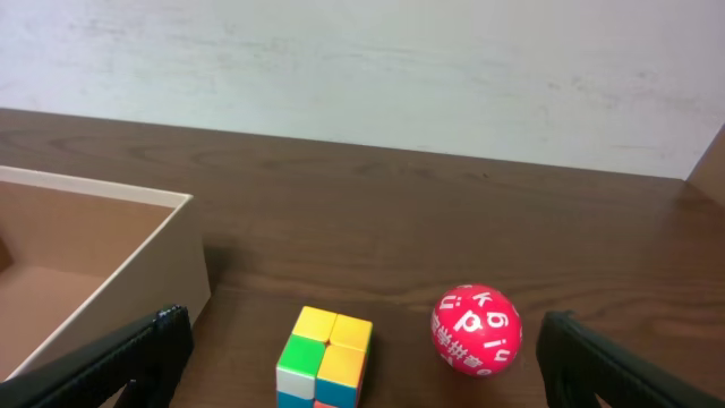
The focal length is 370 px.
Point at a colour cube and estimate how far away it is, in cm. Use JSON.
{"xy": [321, 366], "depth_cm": 21.2}
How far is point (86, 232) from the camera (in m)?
0.282
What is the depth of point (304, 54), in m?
0.545
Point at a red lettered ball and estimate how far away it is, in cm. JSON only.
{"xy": [477, 330], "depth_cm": 24.1}
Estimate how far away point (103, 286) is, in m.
0.186
